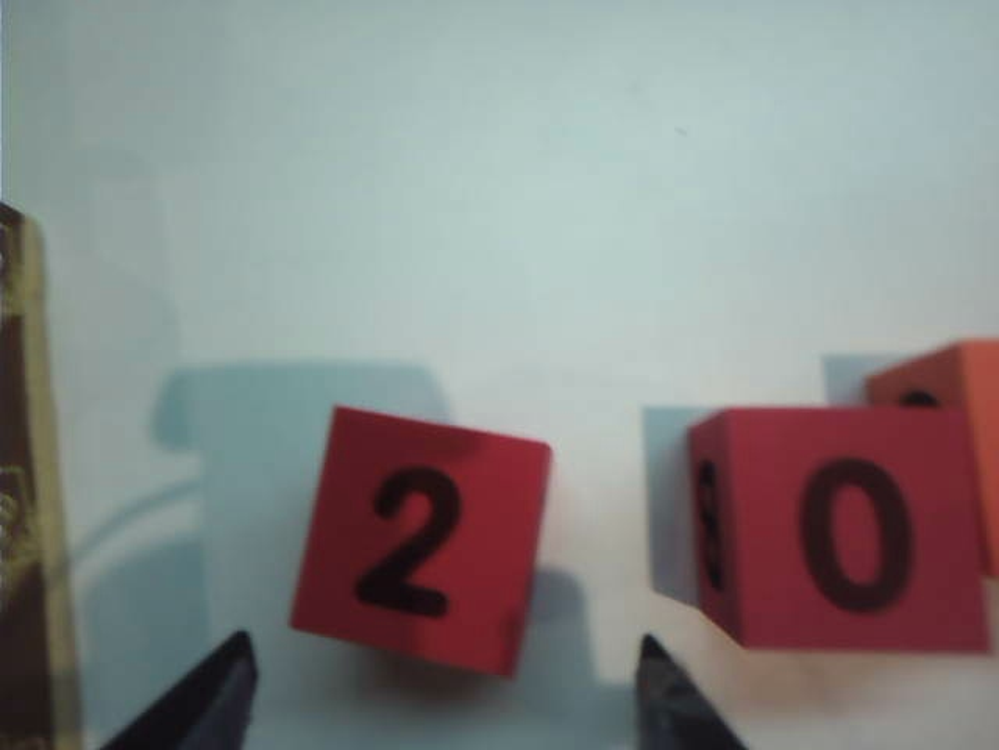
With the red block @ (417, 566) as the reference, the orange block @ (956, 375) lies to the right in the picture.
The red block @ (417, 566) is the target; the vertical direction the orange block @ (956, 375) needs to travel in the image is down.
